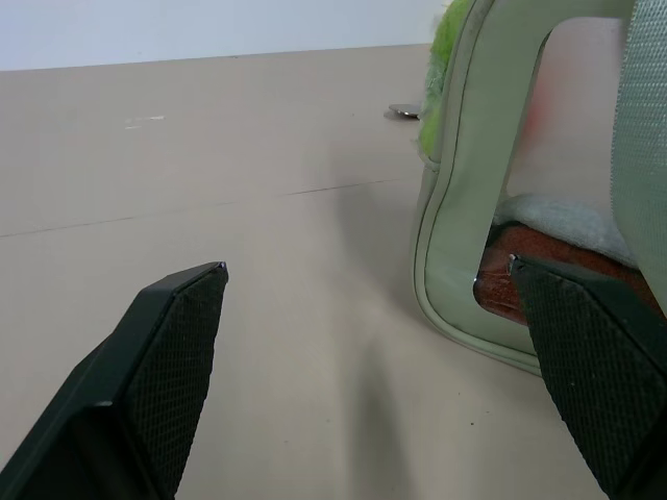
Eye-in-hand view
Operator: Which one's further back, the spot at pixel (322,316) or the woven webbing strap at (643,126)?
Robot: The spot at pixel (322,316)
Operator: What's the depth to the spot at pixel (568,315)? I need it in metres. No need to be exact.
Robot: 0.08 meters
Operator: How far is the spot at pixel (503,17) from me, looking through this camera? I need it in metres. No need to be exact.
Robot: 0.12 meters
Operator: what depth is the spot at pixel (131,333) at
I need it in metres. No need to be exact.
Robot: 0.07 meters
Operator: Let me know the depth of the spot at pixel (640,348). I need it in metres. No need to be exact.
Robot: 0.06 meters
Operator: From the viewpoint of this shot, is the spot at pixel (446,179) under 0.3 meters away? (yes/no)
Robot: Yes
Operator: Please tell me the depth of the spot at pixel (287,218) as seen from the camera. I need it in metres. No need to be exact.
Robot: 0.26 meters
